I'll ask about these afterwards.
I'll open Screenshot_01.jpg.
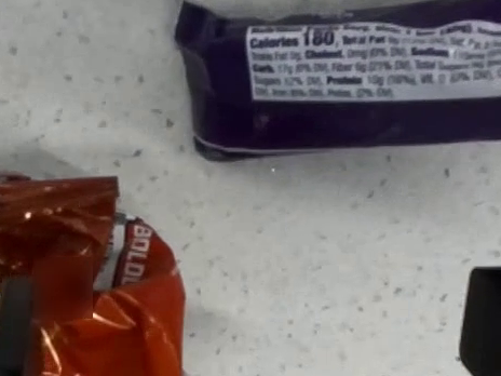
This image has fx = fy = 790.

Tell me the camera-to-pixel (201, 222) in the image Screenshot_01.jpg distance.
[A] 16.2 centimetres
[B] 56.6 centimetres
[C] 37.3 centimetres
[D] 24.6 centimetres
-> D
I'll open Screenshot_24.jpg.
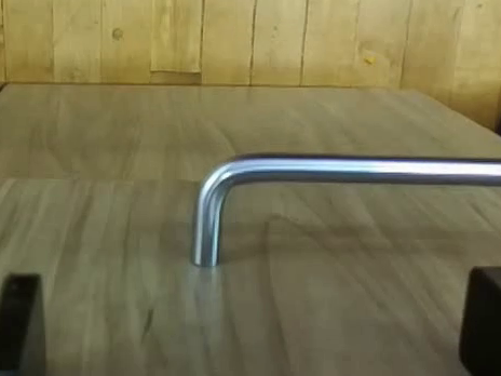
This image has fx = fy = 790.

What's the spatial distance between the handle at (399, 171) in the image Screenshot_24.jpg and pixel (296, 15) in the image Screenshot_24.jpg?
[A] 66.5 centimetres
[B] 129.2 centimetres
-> A
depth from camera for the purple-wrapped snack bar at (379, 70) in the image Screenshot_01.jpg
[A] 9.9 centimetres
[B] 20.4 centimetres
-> B
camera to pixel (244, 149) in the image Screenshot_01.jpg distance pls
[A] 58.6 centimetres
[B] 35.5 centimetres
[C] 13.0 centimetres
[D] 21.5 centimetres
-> D
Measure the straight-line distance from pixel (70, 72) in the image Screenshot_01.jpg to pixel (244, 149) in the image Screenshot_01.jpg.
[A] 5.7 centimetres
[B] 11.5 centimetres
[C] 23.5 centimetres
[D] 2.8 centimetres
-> A
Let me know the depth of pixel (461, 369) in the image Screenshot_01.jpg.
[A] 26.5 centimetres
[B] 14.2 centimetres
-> A
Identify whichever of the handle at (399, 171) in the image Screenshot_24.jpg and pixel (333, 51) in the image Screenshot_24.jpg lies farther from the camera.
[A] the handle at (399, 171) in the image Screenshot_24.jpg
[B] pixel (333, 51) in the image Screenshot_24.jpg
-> B
